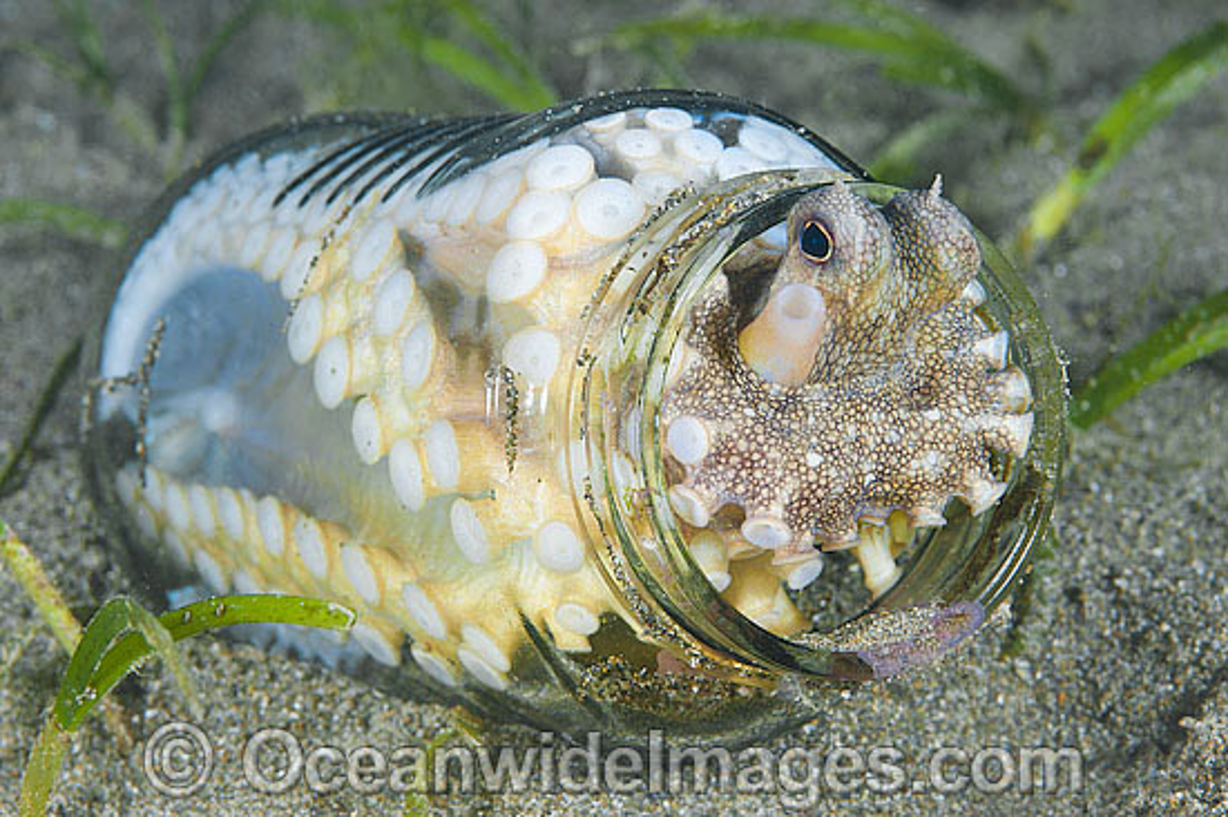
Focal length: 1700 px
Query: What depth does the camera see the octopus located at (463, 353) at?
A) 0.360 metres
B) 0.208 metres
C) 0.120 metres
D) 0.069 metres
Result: B)
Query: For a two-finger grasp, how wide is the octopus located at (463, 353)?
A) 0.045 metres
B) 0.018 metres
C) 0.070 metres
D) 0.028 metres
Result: C)
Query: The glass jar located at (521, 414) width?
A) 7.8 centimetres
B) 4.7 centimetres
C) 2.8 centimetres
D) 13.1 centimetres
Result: A)
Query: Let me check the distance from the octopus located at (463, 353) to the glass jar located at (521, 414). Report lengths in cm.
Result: 1.1 centimetres
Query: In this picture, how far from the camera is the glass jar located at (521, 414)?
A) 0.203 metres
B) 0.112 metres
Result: A)
